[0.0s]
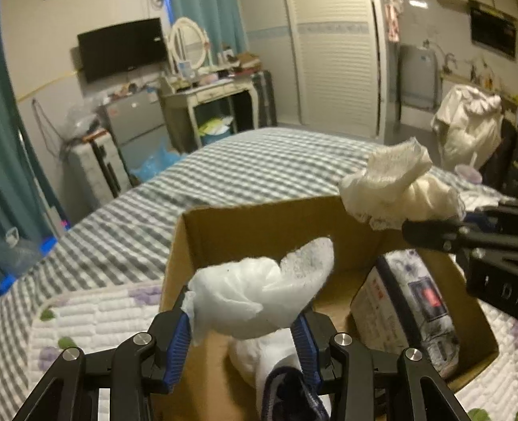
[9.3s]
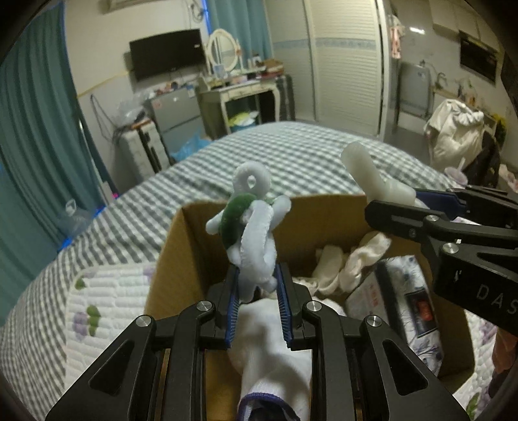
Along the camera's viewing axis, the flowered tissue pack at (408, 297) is 0.109 m out.
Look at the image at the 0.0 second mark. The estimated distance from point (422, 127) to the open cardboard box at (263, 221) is 3.275 m.
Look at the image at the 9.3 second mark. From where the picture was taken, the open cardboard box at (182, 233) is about 0.152 m away.
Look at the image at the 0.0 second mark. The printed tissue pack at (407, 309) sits 0.145 m from the camera.
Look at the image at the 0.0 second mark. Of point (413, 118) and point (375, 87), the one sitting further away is point (413, 118).
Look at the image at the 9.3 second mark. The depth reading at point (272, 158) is 0.392 m.
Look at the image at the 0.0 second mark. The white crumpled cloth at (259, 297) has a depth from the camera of 0.090 m.
